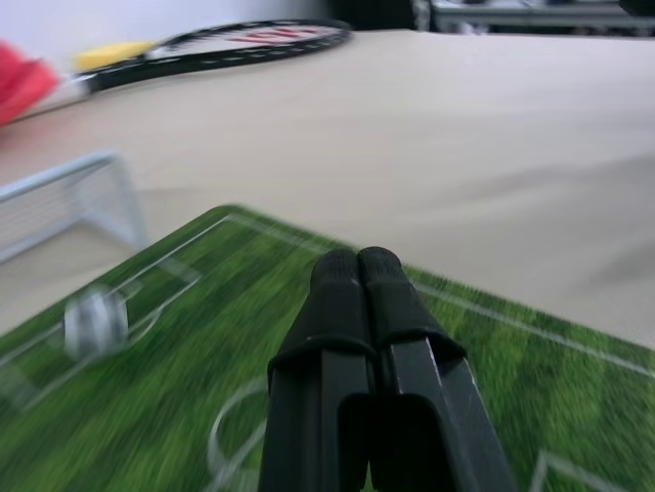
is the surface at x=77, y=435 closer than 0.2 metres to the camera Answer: Yes
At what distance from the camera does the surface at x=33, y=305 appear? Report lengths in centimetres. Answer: Approximately 19.0 centimetres
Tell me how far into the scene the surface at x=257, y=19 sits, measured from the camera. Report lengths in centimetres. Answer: Approximately 81.3 centimetres
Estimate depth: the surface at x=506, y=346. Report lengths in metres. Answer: Approximately 0.149 metres
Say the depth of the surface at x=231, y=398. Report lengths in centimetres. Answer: Approximately 13.9 centimetres
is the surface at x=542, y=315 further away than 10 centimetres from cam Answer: Yes
